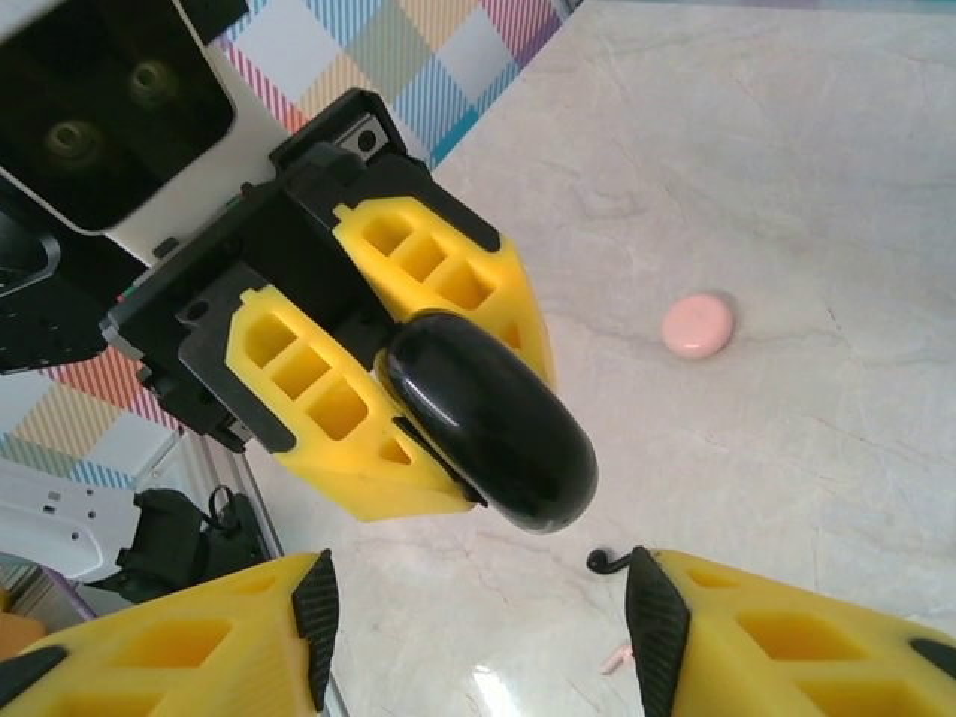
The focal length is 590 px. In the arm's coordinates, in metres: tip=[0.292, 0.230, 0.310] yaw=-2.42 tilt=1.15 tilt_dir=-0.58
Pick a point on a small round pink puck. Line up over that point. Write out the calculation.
Small round pink puck: pixel (698, 323)
Going straight down, the gripper lands at: (774, 711)
Offset right in the image: about 0.018 m (measured in the arm's xy plane; from this camera angle, the point appears left of the landing spot)
Offset up in the image: about 0.235 m
Image right, in the arm's axes = (cos(yaw), sin(yaw)) = (cos(-2.42), sin(-2.42)) = (-0.751, -0.661)
Image up, in the arm's axes = (-sin(yaw), cos(yaw)) = (0.661, -0.751)
Move = offset right * image right + offset up * image up = 0.018 * (-0.751, -0.661) + 0.235 * (0.661, -0.751) = (0.142, -0.188) m
Goal = tip + move = (0.292, 0.230) + (0.142, -0.188) = (0.434, 0.042) m
Distance to move = sqrt(0.142^2 + (-0.188)^2) = 0.236 m
Lined up before the move (within 0.02 m)? 0.236 >= 0.02, so no
